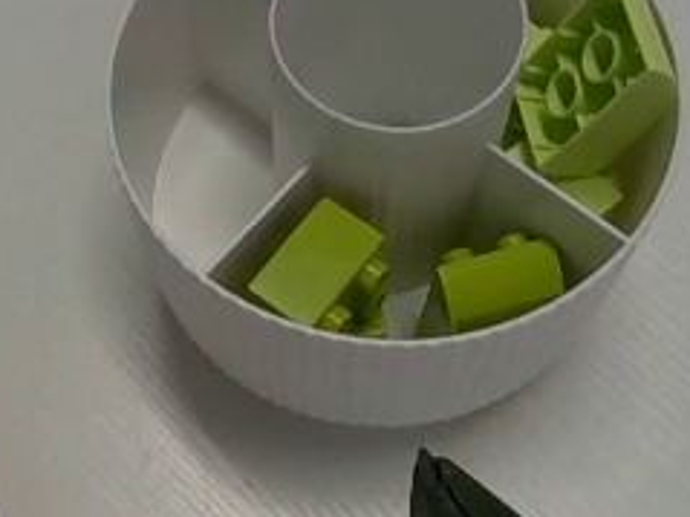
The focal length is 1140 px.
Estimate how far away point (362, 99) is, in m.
0.315
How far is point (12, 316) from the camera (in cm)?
37.7
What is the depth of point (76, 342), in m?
0.373
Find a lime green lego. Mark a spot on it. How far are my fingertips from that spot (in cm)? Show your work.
Where the fingertips would meet: at (195, 483), depth ≈ 14.9 cm
Lime green lego: at (321, 281), depth ≈ 27.6 cm
Ahead = object depth − fingertip depth = 27.6 − 14.9 = 12.7 cm
Right of the fingertips ≈ 2.5 cm
Down from the fingertips ≈ -3.5 cm
Straight-line distance = √(ahead² + right² + down²) = √(12.7² + 2.5² + (-3.5)²) = 13.4 cm
